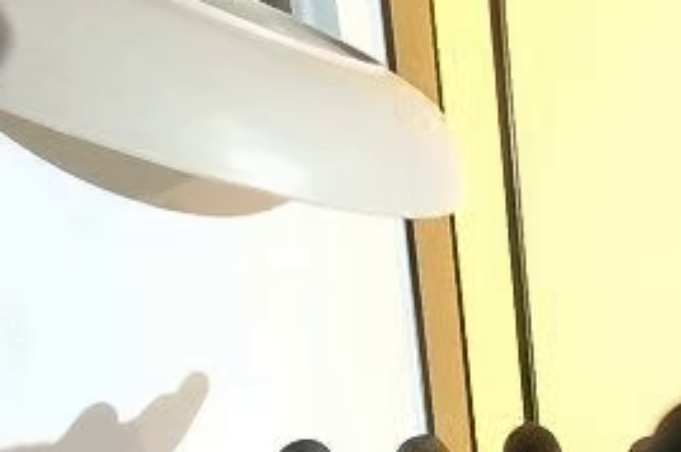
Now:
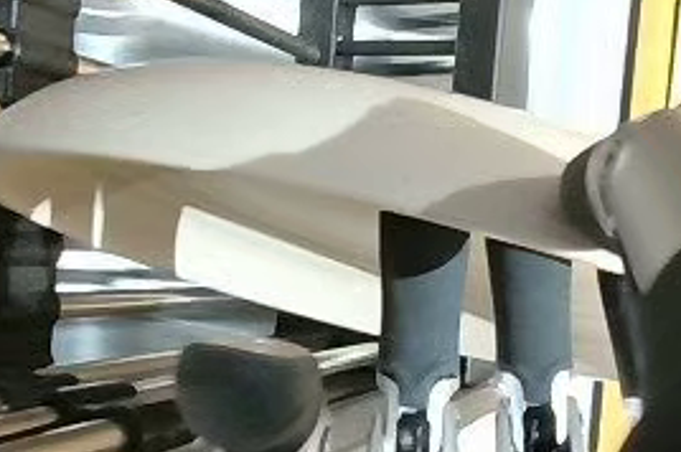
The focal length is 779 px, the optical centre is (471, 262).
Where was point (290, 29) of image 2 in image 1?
out of view
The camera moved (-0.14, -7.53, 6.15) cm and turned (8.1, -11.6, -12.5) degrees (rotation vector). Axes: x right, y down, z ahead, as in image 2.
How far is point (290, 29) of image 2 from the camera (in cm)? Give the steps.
Match in image 1: out of view, so can't triangulate
Estimated depth: about 29.0 cm
